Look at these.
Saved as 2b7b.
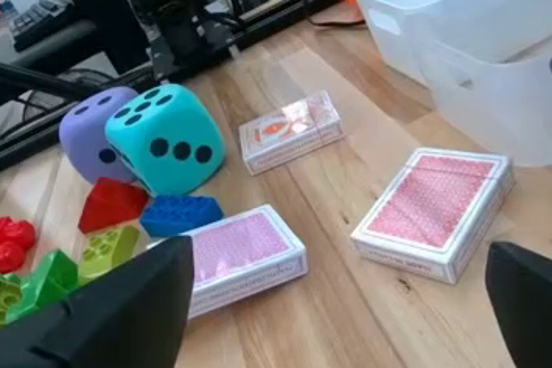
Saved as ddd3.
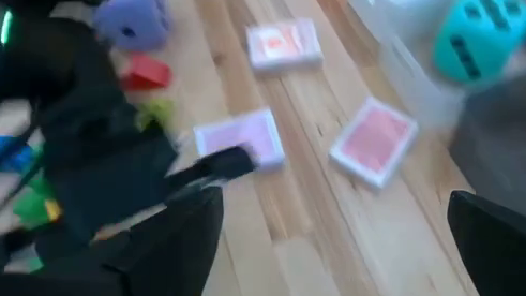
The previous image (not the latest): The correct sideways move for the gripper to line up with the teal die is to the left.
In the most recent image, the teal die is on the right.
